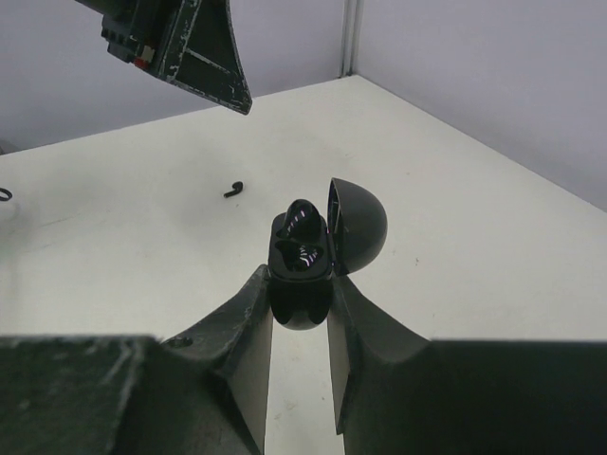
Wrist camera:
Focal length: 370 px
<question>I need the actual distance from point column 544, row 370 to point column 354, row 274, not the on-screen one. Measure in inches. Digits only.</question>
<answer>14.8</answer>
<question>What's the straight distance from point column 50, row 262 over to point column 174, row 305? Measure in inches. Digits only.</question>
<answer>6.4</answer>
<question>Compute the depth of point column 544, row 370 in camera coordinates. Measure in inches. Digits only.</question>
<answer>1.3</answer>
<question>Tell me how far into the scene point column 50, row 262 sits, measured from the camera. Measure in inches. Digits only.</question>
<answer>16.0</answer>
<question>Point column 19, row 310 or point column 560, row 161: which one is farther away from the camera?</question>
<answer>point column 560, row 161</answer>
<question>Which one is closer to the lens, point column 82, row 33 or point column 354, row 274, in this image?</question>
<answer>point column 354, row 274</answer>
